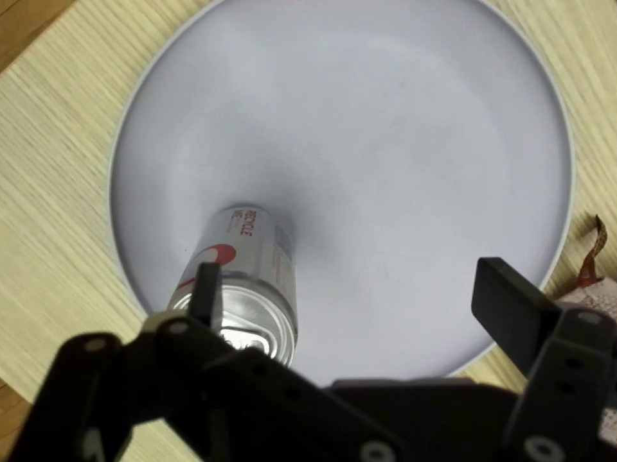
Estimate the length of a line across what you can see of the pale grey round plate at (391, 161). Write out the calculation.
Real span ≈ 26.2 cm
Opposite edges: (109, 191), (571, 191)
Span in the image = 571 - 109 = 462 px
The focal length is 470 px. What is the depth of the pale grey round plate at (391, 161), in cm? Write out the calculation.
Distance = focal length * real span / span in the image = 470 * 26.2 / 462 = 26.7 cm
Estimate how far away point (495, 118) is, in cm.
26.3
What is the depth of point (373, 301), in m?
0.300
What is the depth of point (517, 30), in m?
0.237
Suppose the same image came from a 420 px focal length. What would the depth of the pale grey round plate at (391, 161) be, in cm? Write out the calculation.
Distance = focal length * real span / span in the image = 420 * 26.2 / 462 = 23.8 cm
